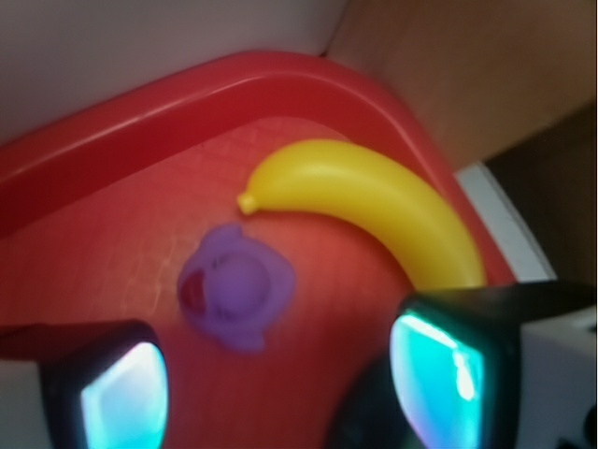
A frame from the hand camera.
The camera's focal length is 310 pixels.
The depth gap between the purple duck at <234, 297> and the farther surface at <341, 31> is 4 centimeters.
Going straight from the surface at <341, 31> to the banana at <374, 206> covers 7 centimeters.
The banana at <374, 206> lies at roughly 10 centimeters from the camera.
